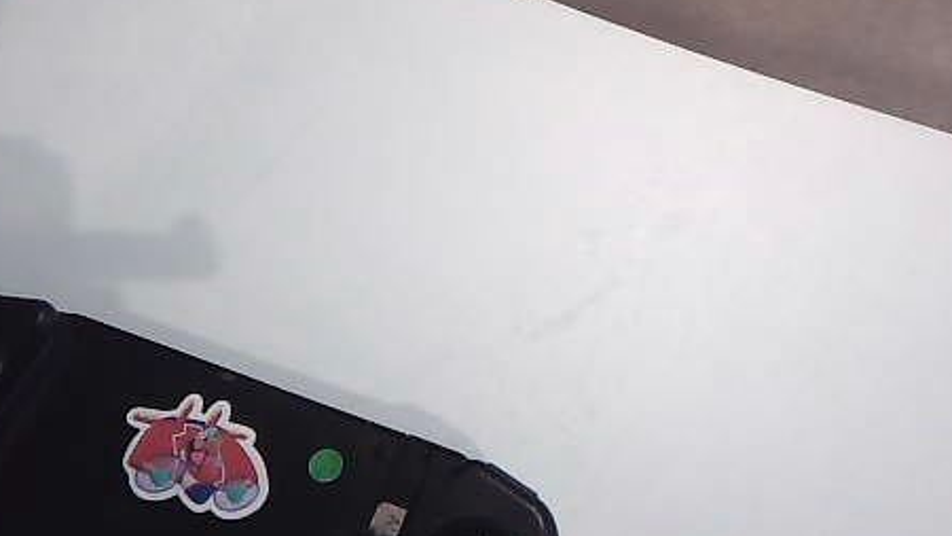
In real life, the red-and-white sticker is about 1.7in long.
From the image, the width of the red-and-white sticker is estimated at 1.2in.
